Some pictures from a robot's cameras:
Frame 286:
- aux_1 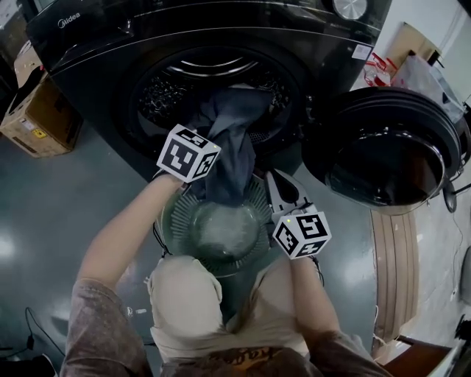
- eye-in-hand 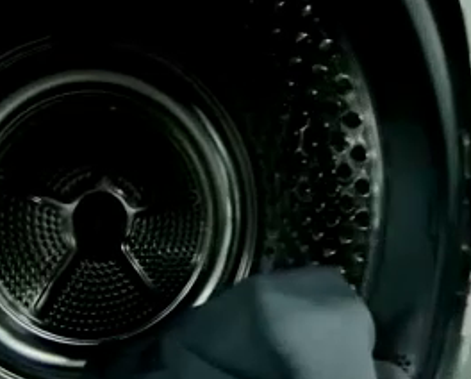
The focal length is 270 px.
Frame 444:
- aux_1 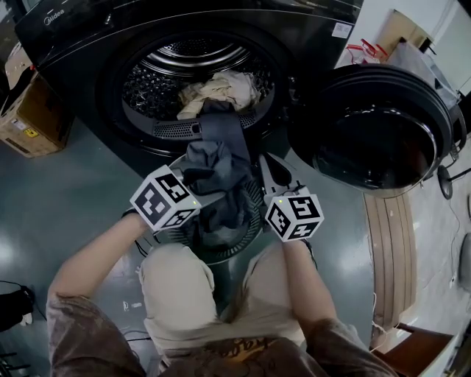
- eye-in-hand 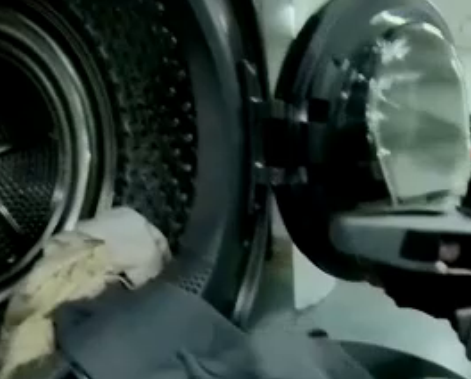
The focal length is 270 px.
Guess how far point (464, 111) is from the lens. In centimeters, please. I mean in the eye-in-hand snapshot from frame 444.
37.5 centimeters
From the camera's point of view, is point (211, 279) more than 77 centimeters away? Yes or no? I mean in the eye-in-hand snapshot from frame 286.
No
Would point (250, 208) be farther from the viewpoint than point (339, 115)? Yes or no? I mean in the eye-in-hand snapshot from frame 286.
Yes
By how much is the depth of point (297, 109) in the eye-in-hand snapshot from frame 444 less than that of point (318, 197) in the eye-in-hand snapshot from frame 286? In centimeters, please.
16.6 centimeters
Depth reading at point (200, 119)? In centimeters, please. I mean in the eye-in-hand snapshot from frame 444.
31.7 centimeters
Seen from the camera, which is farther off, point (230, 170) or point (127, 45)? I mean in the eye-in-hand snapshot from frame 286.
Point (230, 170)
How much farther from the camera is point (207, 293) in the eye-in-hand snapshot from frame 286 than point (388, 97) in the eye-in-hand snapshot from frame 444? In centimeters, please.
25.3 centimeters
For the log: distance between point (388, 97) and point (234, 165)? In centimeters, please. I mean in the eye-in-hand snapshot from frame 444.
19.2 centimeters
